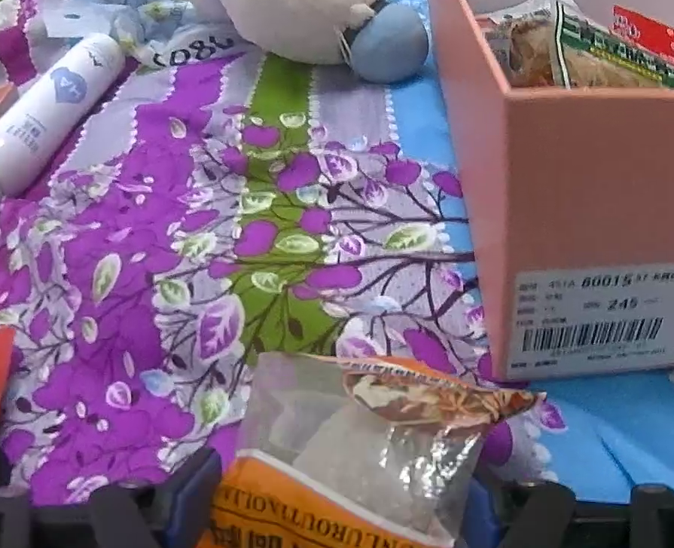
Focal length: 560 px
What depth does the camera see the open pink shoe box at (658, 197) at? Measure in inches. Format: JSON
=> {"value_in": 5}
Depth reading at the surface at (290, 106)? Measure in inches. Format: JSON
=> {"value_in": 15}
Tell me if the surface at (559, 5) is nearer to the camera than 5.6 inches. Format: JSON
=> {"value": false}
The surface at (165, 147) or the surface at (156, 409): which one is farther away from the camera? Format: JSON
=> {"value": "surface at (165, 147)"}
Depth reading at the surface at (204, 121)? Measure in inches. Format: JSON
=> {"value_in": 15}
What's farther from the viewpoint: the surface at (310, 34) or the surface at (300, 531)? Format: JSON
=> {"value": "surface at (310, 34)"}
